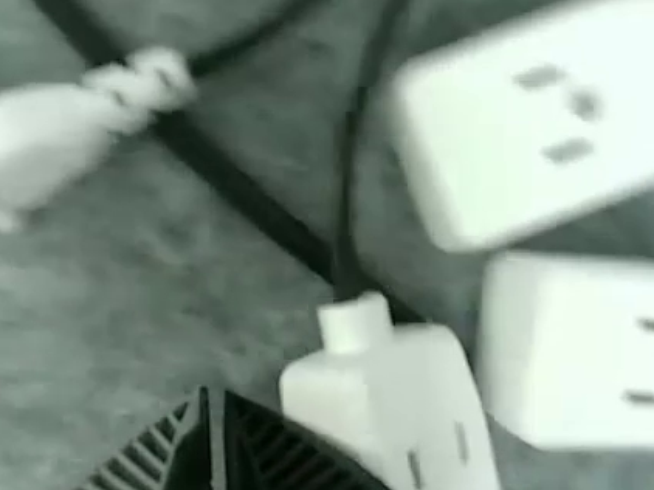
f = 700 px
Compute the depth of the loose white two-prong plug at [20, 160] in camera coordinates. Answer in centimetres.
It's about 10.2 centimetres away.
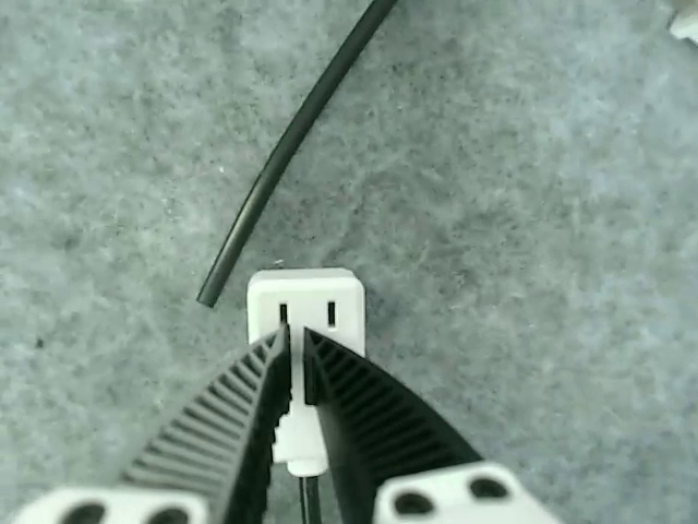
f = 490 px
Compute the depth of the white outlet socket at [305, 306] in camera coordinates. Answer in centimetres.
It's about 12.2 centimetres away.
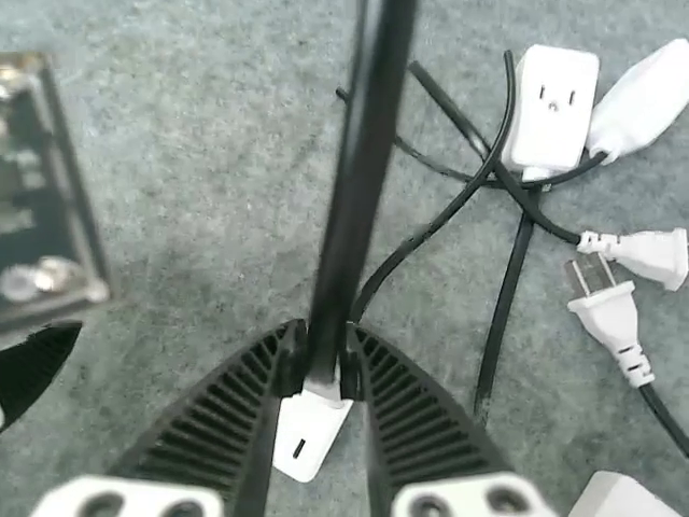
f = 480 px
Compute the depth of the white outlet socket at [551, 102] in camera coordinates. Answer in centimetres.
It's about 19.8 centimetres away.
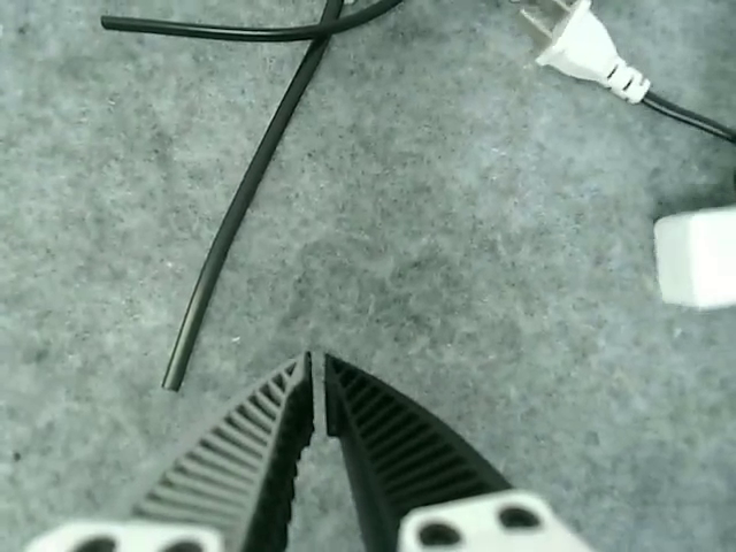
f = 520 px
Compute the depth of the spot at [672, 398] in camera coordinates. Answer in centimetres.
It's about 17.8 centimetres away.
